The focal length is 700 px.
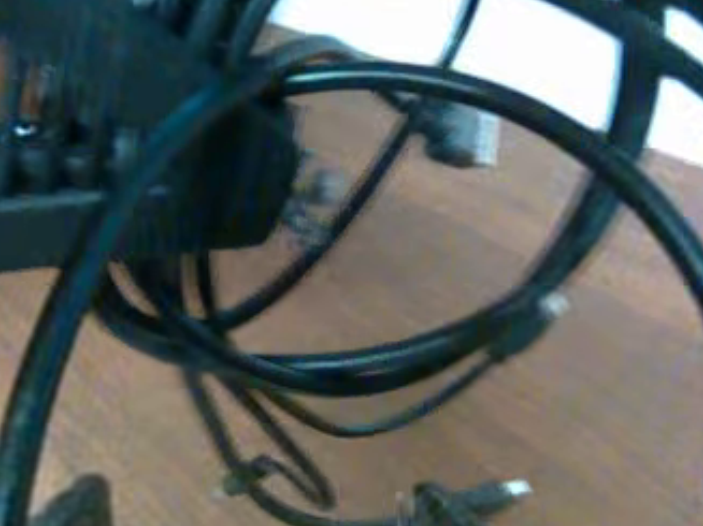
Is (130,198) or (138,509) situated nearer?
(130,198)

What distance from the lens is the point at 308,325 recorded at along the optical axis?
1.309 feet

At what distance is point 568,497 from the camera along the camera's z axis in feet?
1.03

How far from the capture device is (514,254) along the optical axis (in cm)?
43.4

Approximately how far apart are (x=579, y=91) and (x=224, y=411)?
1.154 feet

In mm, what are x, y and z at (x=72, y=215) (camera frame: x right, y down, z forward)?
(-32, -5, 77)

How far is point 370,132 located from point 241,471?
1.007 ft

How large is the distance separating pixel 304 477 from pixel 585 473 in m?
0.12

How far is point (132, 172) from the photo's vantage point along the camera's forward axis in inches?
2.93

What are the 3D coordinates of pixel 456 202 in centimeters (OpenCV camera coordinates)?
(6.8, -4.0, 47.6)

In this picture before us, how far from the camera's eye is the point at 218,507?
0.32 meters

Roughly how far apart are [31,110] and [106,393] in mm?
322

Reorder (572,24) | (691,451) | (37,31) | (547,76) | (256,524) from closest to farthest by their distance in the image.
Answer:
1. (37,31)
2. (256,524)
3. (691,451)
4. (572,24)
5. (547,76)

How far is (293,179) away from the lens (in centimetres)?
8.8

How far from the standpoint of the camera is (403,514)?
310 millimetres

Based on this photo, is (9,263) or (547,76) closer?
(9,263)

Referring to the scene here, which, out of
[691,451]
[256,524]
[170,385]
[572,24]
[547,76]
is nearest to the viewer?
[256,524]

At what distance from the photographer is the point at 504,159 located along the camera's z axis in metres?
0.51

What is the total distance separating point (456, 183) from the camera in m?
0.49

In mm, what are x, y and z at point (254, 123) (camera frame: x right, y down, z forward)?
(-11, -16, 81)

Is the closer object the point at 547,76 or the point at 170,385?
the point at 170,385

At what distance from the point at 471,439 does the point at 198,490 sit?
13.0 centimetres

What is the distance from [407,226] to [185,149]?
0.39 metres
